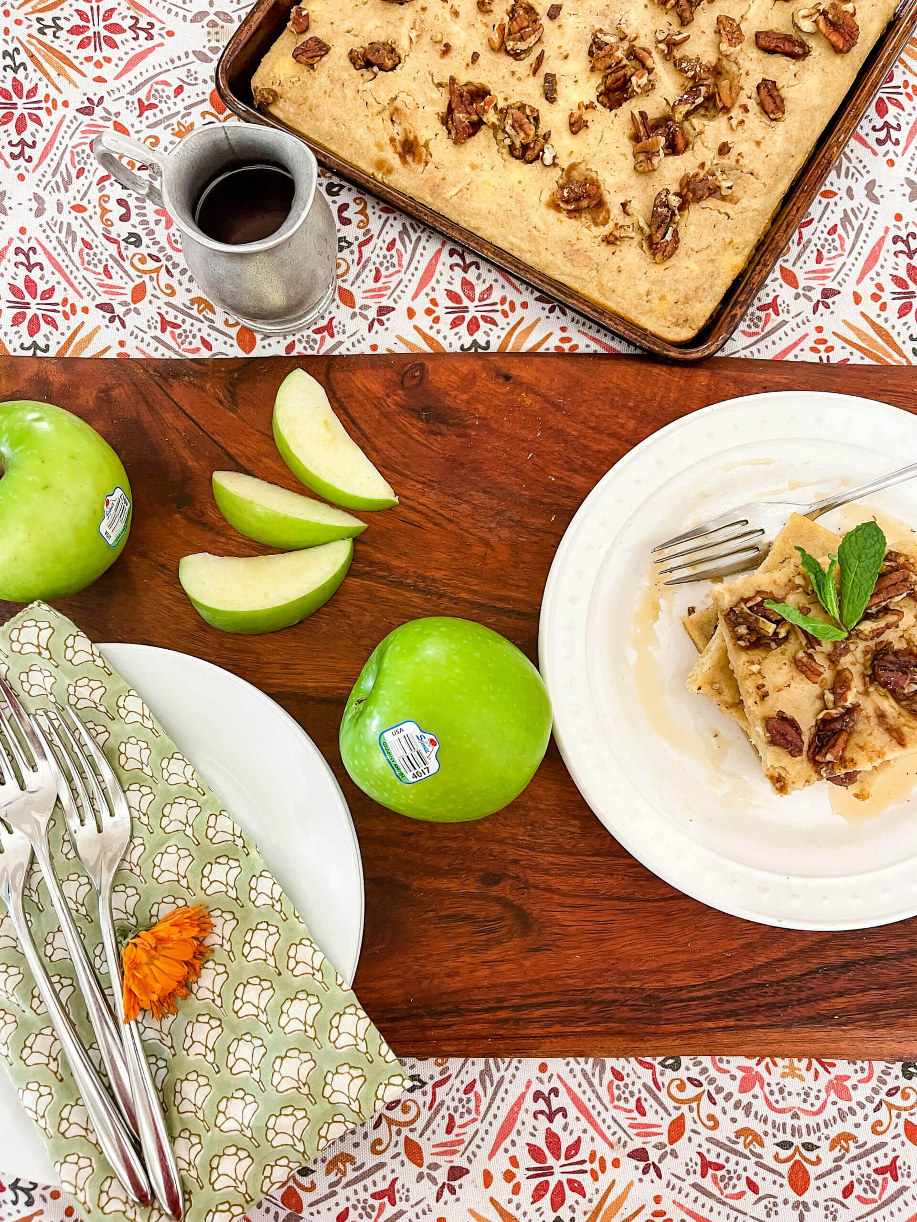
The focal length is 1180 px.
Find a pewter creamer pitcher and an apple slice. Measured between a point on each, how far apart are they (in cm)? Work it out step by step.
Pewter creamer pitcher: at (245, 268), depth ~ 45.2 cm
Apple slice: at (264, 585), depth ~ 47.3 cm
Offset across the image ~ 12.1 cm
Depth offset = 47.3 - 45.2 = 2.1 cm
Straight-line distance = sqrt(offset across the image**2 + depth offset**2) = sqrt(12.1**2 + 2.1**2) = 12.3 cm
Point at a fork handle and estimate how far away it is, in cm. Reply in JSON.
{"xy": [90, 989], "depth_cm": 43.4}
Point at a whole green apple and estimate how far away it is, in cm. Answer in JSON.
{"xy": [445, 721], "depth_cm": 41.8}
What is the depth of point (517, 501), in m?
0.496
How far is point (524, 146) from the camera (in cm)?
49.4
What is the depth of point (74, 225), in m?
0.532
